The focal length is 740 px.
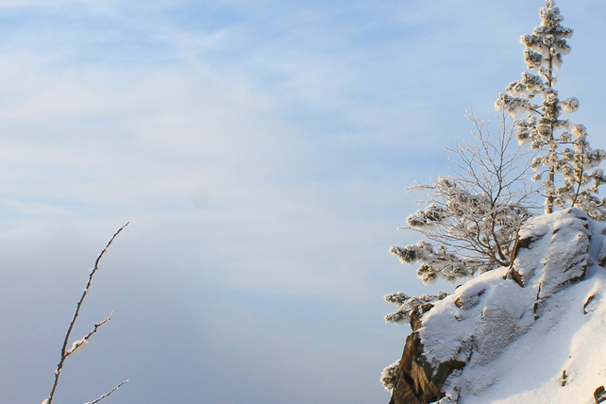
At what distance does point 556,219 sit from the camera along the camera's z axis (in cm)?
1367

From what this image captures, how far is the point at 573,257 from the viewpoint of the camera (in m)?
12.9

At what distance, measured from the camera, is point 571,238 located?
13.1 metres

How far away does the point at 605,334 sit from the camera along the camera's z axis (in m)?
10.8

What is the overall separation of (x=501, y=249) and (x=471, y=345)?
957 centimetres

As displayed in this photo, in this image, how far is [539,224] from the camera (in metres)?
13.8

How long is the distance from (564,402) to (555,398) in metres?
0.20

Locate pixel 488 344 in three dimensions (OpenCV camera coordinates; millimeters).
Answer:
(3248, 2433, 12474)

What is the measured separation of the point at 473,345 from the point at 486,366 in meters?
0.49

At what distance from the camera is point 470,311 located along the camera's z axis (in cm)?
1307

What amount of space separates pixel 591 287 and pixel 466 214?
923cm

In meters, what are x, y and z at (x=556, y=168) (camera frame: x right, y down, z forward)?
(8.71, -1.13, 24.19)

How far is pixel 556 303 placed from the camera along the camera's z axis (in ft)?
41.0

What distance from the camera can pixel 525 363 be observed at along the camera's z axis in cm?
1172

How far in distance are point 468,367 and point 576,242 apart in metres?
3.06

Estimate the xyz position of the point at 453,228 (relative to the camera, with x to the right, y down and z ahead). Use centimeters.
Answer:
(457, 79, 2152)

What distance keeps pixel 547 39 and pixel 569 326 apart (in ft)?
50.9

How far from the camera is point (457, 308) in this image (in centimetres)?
1327
